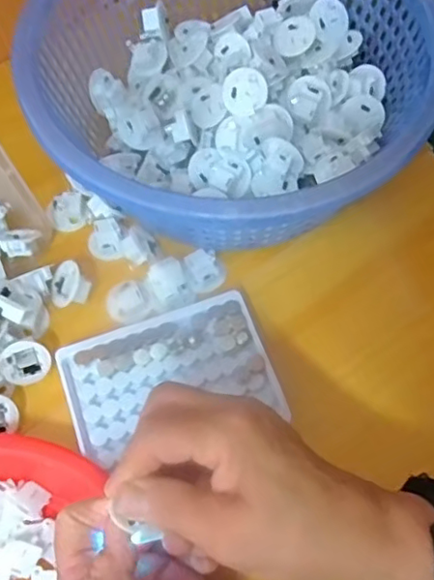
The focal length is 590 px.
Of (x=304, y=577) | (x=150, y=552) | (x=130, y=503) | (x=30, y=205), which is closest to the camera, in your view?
(x=304, y=577)

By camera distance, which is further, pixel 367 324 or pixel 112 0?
pixel 112 0

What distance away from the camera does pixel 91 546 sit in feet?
0.926

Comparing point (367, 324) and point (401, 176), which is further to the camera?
point (401, 176)

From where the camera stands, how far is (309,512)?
0.249 metres

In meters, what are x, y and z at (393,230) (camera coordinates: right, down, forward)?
(0.133, -0.044, 0.449)

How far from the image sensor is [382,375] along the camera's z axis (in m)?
0.401

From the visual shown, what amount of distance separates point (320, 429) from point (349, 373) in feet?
0.148

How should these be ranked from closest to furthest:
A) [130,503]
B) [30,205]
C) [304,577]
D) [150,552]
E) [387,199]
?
1. [304,577]
2. [130,503]
3. [150,552]
4. [30,205]
5. [387,199]

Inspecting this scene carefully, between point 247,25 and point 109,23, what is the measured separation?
11.0 cm

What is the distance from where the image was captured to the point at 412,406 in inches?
15.34

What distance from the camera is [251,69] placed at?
43.4cm

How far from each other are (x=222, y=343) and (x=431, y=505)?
16.8 centimetres

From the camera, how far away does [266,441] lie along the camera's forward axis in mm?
261

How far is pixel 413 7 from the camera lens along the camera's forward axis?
1.373ft

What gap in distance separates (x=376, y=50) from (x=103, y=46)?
0.212m

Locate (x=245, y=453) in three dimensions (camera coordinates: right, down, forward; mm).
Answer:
(13, 72, 257)

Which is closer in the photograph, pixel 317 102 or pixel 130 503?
pixel 130 503

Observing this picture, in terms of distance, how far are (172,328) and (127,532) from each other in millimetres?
154

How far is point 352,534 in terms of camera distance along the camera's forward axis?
9.88 inches

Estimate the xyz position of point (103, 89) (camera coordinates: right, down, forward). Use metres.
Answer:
(-0.088, -0.156, 0.475)

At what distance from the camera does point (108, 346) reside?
391 mm
